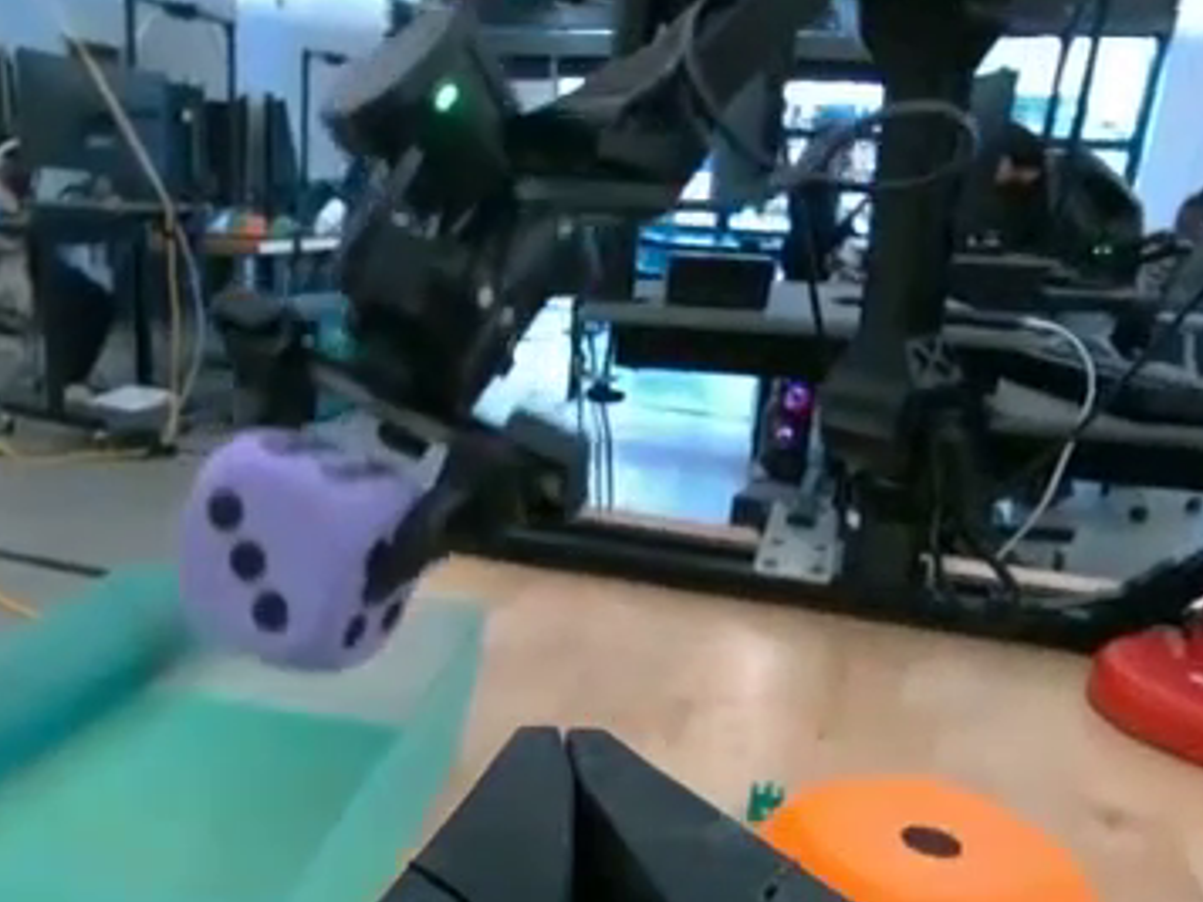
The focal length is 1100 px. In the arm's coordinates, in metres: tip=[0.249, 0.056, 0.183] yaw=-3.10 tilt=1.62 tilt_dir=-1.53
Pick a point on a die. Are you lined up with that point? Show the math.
Die: pixel (305, 548)
Spot straight below the gripper: below the picture
Error right in the picture ≈ -0.068 m
Error up in the picture ≈ 0.313 m
Picture right, in the arm's axes = (cos(yaw), sin(yaw)) = (cos(-3.10), sin(-3.10)) = (-0.999, -0.042)
Picture up, in the arm's axes = (-sin(yaw), cos(yaw)) = (0.042, -0.999)
Move = error right × picture right + error up × picture up = -0.068 × (-0.999, -0.042) + 0.313 × (0.042, -0.999) = (0.081, -0.310) m
New position = tip + move = (0.249, 0.056) + (0.081, -0.310) = (0.330, -0.254) m
Length of the move = √(0.081² + (-0.310)²) = 0.320 m
Lined up (within 0.02 m)? 0.320 ≥ 0.02, so no
